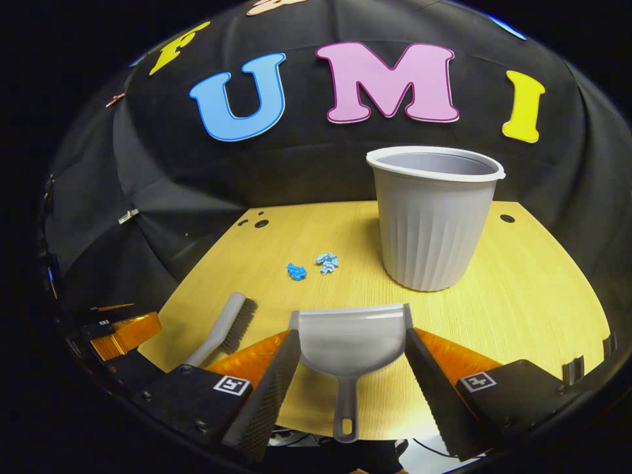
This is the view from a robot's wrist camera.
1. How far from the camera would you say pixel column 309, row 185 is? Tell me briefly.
Somewhere near 0.642 m.
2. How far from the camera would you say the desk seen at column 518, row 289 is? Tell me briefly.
Somewhere near 0.257 m.
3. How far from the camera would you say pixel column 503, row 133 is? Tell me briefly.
Somewhere near 0.340 m.
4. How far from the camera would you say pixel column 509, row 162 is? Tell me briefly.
Somewhere near 0.393 m.
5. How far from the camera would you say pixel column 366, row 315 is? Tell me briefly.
Somewhere near 0.315 m.
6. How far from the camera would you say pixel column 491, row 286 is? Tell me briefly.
Somewhere near 0.292 m.
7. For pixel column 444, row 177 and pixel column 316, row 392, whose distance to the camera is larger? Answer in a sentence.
That would be pixel column 316, row 392.
